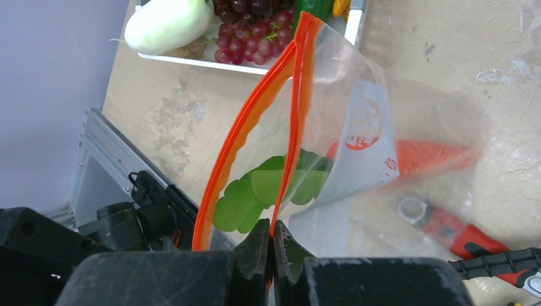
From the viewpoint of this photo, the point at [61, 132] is 570 mm away.
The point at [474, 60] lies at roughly 271 mm from the camera.
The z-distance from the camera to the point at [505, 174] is 273 mm.
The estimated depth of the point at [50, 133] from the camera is 553 mm.
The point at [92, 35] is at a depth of 498 mm.
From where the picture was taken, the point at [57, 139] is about 572 mm away.
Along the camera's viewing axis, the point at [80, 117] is 584 mm out.
